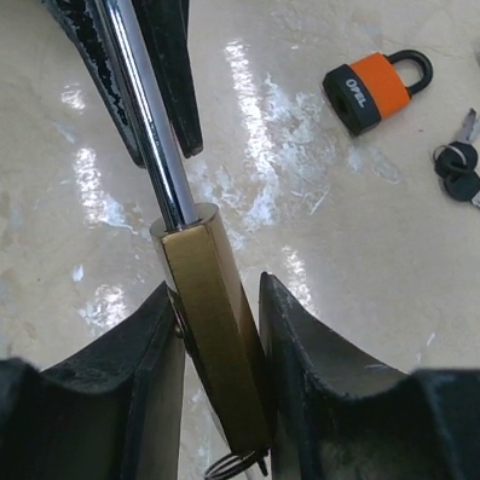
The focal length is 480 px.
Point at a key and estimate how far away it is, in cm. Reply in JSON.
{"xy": [464, 188], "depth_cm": 31.1}
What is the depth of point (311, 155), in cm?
32.7
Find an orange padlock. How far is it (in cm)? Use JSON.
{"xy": [365, 91], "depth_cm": 30.7}
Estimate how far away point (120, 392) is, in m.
0.060
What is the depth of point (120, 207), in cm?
32.8
